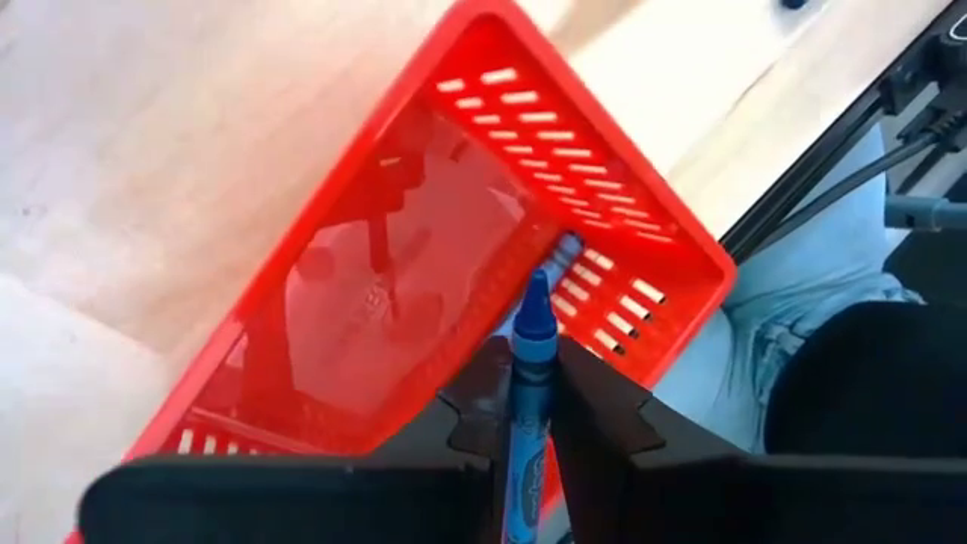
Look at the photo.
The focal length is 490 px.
Where does the red basket seen at (635,257) sit, left or right, with respect to the gripper?
a. right
b. left
-> a.
What is the forward (approach-axis) distance from the jaw tips to the red basket seen at (635,257)?
a. 1.3 in
b. 2.3 in
-> b.
How much distance separates the camera from the blue crayon seen at (531,363)?
a. 2.0 in
b. 6.5 in
c. 3.6 in
d. 11.6 in
-> c.
